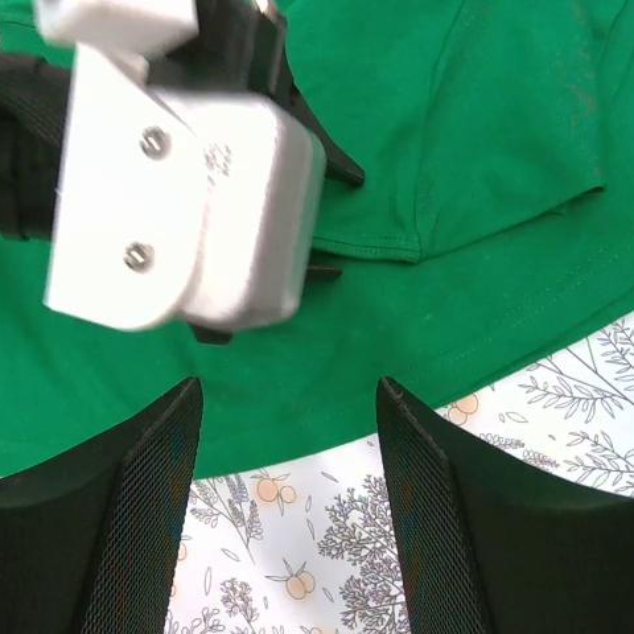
Determine the left-right offset of the green cloth @ (486,115) from the fingertips. Give it in cm. Roughly is fine. Reply in plain English. About 9 cm right.
Robot, how far forward along the gripper's pointing direction is the green cloth @ (486,115) from your fingertips? Give it in cm. Roughly is fine. Reply in plain English. Around 15 cm to go.
